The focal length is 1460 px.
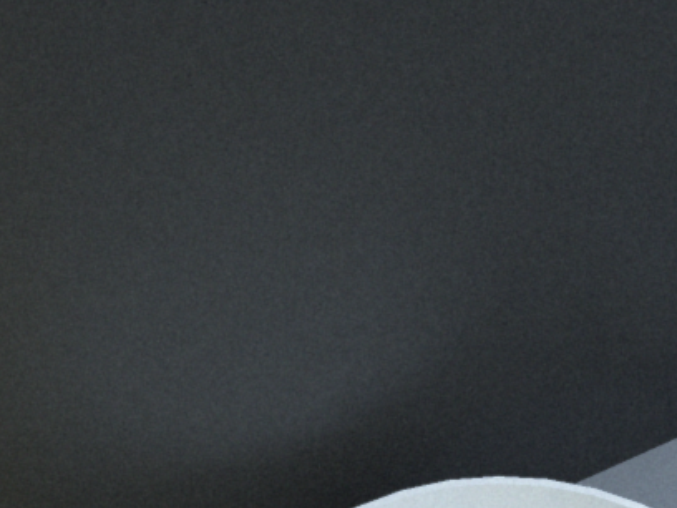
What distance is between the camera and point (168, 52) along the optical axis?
1.248 feet

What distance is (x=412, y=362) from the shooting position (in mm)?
494

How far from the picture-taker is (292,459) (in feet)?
1.623

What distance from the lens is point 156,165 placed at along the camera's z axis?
1.311ft

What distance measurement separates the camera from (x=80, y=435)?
1.459 feet

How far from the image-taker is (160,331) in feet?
1.427
